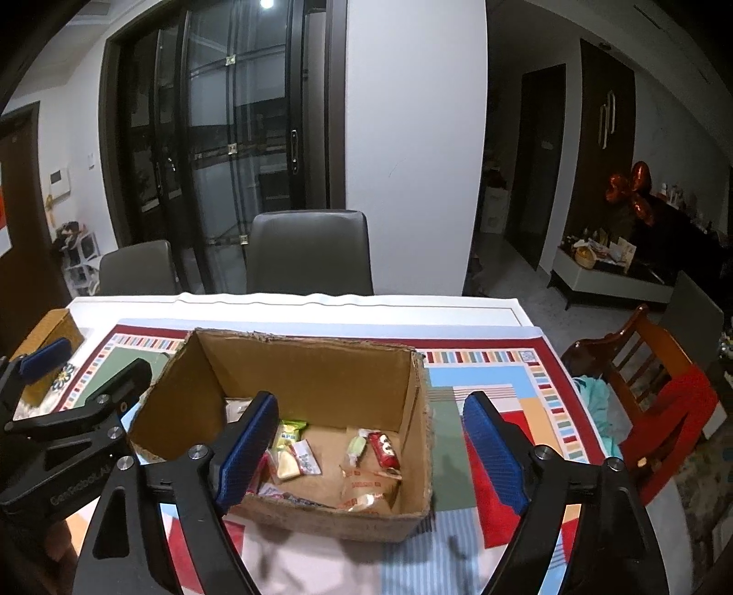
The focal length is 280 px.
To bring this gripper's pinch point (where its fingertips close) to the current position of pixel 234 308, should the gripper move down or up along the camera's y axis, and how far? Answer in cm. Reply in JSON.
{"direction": "up", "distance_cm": 5.1}

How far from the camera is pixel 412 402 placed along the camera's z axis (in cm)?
24.8

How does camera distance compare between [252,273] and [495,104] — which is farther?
[495,104]

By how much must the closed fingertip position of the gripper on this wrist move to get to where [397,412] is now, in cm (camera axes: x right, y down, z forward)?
(2.8, 7.1, 17.0)

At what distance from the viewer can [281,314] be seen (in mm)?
548

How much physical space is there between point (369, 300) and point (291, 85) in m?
1.13

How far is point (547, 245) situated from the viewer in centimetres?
221.1

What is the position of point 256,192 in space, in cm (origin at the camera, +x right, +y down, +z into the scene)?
(-58.7, -63.3, 127.6)

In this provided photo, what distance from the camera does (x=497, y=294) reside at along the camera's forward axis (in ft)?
6.72

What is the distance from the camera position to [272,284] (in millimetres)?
838

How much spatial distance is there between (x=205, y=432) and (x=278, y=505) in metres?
0.19

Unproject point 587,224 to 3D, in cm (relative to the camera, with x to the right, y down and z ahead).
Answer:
(184.8, -77.9, 179.8)

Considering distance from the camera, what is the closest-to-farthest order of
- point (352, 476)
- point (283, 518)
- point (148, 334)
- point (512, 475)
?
1. point (512, 475)
2. point (283, 518)
3. point (352, 476)
4. point (148, 334)

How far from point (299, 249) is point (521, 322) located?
2.072ft

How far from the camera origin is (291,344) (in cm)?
25.5

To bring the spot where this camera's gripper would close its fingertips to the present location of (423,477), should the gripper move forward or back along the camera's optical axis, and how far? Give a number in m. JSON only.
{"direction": "forward", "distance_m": 0.025}

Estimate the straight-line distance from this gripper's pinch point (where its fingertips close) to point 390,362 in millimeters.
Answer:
128

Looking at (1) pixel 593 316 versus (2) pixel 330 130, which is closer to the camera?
(2) pixel 330 130

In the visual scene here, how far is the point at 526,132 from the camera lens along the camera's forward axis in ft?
7.45

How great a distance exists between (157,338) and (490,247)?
10.111ft

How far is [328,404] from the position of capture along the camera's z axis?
303 mm

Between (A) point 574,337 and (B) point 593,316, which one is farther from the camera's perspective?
(B) point 593,316

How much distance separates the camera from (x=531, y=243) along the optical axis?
2542 millimetres

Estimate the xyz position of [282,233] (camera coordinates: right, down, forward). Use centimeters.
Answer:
(-26.6, -24.9, 80.4)

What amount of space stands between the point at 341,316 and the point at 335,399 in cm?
26.8

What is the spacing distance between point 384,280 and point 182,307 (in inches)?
39.65

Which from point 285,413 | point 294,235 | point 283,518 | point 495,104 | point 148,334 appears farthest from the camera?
point 495,104
